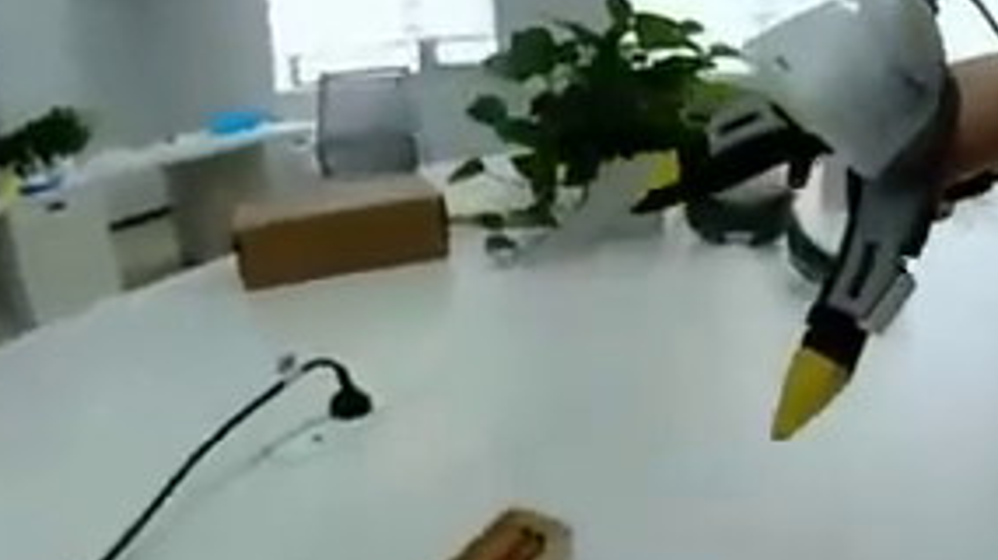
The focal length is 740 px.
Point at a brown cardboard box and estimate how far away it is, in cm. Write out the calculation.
Position in the image: (327, 229)
Opposite edges: (235, 246), (442, 210)
Size in the image = sqrt((442 - 235)**2 + (246 - 210)**2) = 210 px
Real size ~ 28.9 cm
Distance from the camera = focal length * real size / size in the image = 740 * 28.9 / 210 = 101.8 cm
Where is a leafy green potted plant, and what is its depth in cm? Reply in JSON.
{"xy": [625, 89], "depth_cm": 100.3}
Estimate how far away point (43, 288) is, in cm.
251.5
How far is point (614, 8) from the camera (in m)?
1.002
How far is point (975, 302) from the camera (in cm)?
78.1
